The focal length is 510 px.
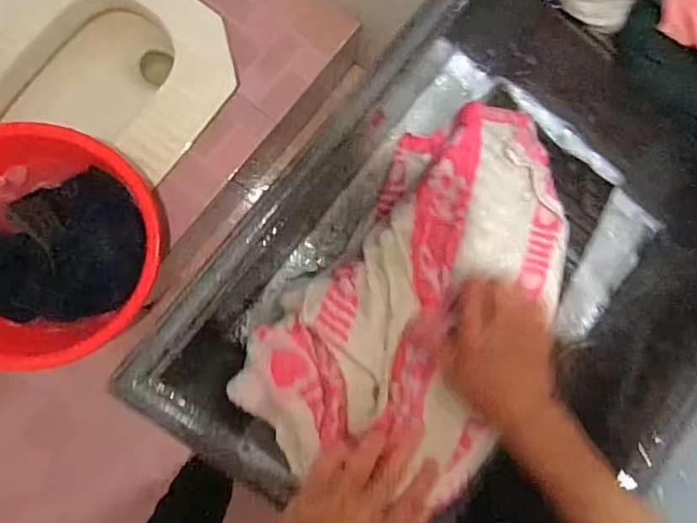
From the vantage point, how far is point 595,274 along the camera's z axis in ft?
1.927

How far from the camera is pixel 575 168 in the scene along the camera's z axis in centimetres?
53.9

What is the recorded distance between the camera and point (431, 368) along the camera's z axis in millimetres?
434

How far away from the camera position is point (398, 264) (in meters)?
0.440

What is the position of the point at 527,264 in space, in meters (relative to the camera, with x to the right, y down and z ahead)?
(0.181, 0.004, 0.491)

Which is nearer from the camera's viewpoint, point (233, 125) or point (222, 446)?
point (222, 446)

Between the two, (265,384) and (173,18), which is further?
(173,18)

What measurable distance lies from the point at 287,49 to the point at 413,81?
0.444 m

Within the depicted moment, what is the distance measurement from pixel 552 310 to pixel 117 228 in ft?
2.411

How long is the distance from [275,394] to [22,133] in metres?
0.726

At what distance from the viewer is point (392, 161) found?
0.571 m

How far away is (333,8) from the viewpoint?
939 millimetres

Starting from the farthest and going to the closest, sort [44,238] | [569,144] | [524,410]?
[44,238], [569,144], [524,410]

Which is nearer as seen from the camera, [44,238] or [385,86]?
[385,86]

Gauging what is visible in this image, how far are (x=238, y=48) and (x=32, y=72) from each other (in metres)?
0.364

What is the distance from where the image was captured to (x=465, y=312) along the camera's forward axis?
413mm

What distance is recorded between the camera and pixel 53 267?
3.038 feet

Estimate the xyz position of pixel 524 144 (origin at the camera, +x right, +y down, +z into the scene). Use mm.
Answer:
(190, -125, 516)

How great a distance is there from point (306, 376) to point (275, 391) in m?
0.027

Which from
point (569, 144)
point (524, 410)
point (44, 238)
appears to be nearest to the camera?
point (524, 410)

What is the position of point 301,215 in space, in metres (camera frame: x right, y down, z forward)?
(-0.048, -0.052, 0.564)

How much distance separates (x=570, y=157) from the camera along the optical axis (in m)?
0.540

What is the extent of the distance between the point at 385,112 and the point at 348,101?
18.8 centimetres
